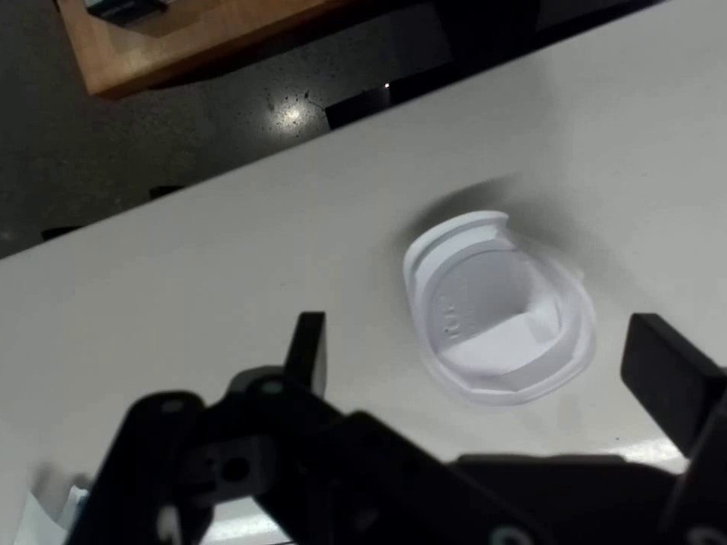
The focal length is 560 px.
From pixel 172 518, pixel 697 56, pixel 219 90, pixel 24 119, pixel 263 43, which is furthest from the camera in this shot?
pixel 24 119

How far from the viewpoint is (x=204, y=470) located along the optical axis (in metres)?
0.111

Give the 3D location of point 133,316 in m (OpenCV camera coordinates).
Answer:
(-0.128, 0.024, 0.311)

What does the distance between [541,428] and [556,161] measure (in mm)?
126

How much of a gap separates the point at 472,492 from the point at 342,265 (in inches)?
8.09

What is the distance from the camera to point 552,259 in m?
0.234

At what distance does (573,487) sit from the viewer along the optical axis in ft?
0.293

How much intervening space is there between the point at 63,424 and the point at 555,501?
33.1cm

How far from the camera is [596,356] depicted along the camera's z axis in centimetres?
25.5

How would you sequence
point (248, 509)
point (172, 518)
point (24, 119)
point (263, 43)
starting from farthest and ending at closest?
point (24, 119) > point (263, 43) > point (248, 509) > point (172, 518)

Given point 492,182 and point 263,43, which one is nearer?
point 492,182

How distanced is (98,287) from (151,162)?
1.078 m

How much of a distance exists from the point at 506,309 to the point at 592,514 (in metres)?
0.168

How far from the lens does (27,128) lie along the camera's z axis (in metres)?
1.359

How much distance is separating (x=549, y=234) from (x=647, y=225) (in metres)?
0.041

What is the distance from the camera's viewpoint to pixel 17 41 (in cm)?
132.4

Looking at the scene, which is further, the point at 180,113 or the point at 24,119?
the point at 24,119

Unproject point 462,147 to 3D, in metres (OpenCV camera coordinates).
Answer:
(0.045, -0.058, 0.255)

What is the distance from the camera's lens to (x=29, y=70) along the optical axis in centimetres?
133.1

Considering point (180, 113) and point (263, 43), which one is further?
point (180, 113)

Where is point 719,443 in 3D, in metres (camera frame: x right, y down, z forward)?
(0.058, 0.028, 0.091)

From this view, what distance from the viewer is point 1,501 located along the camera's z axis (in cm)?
35.7

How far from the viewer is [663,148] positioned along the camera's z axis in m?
0.236
